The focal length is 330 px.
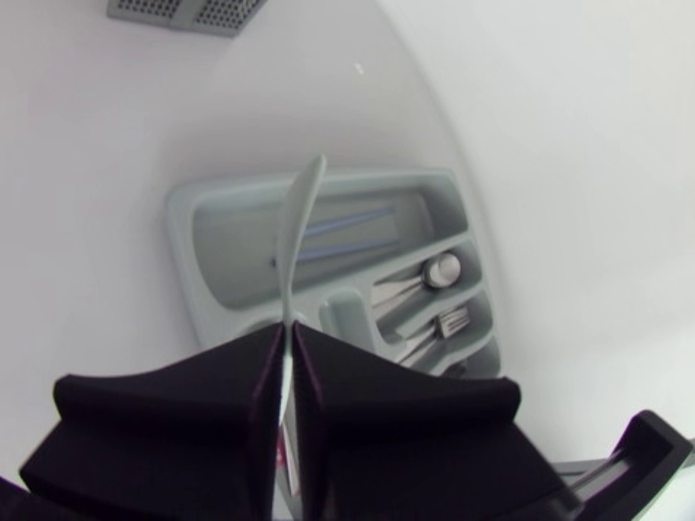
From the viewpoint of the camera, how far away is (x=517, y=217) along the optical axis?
61.8 centimetres

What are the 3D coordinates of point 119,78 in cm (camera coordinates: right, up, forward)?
(-16.8, 14.0, 17.7)

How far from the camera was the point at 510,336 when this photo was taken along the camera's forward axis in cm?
69.1

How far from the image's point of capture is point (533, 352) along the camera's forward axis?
660mm

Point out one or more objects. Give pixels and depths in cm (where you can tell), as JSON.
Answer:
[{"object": "spoon", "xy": [303, 219]}, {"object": "organizer", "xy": [197, 275], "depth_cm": 17.1}]

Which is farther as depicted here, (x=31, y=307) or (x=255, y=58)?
(x=255, y=58)

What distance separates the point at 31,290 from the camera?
120mm

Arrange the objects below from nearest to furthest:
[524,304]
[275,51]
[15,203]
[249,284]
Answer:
[15,203], [249,284], [275,51], [524,304]

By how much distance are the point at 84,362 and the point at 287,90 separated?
308 millimetres

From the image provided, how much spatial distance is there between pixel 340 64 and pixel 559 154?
448 mm

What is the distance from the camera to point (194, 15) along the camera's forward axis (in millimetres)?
215

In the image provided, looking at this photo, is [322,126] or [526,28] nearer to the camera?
[322,126]

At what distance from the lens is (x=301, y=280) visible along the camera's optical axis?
10.28 inches

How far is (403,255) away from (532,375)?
0.622 meters

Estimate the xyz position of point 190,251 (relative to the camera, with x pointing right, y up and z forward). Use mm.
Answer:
(-88, 5, 170)

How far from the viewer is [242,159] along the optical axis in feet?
0.817

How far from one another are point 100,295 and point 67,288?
2.2 cm

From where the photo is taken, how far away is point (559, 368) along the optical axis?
62.2 cm
